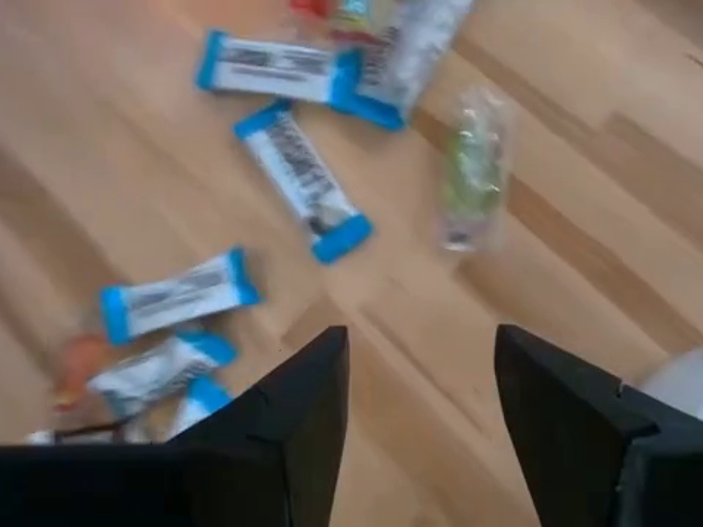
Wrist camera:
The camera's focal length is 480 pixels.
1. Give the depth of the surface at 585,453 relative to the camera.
6.6 centimeters or so.
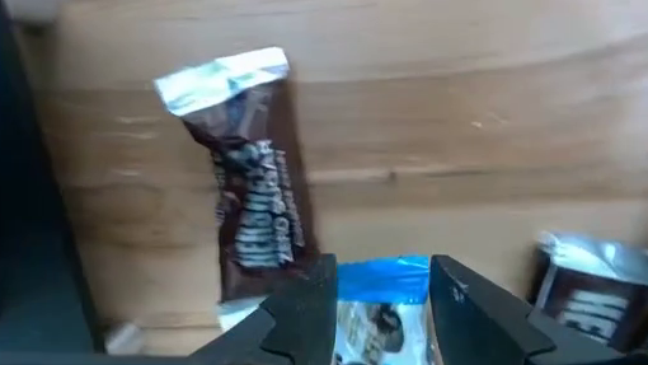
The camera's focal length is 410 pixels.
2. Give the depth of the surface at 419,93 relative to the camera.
10.5 centimeters or so.
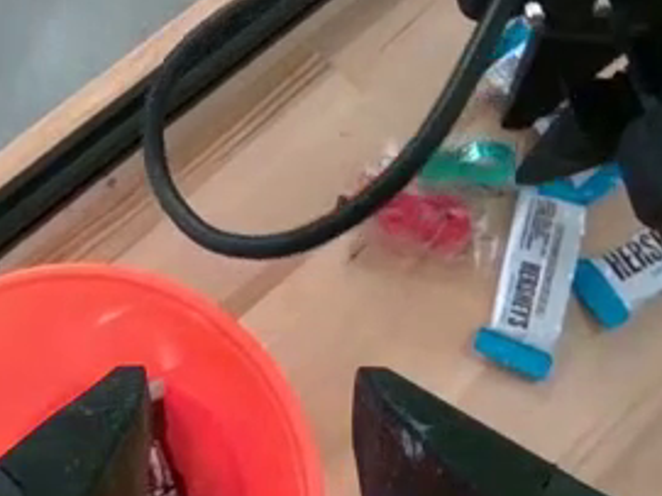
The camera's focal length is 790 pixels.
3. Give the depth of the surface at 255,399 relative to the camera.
24.1 centimeters or so.
